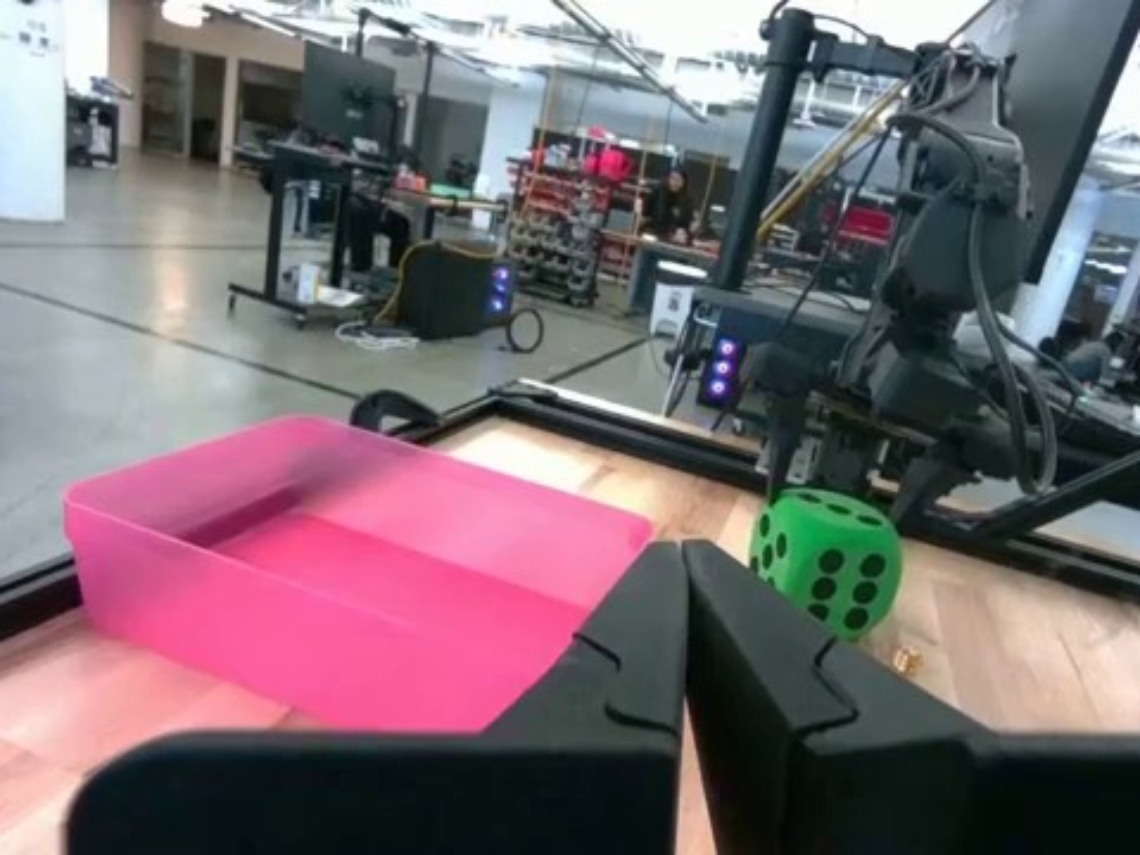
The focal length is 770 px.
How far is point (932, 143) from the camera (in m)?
0.495
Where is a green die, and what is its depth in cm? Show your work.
Pixel: (825, 554)
Edge pixels: (769, 506), (893, 599)
Size in pixels = √((893 - 769)² + (599 - 506)²) = 155 px
Real size ≈ 9.7 cm
Distance from the camera = focal length · real size / size in pixels = 770 · 9.7 / 155 = 48.2 cm
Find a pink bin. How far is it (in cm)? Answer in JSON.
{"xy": [376, 580], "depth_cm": 46.0}
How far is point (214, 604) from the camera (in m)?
0.343
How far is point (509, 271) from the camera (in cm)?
468.9
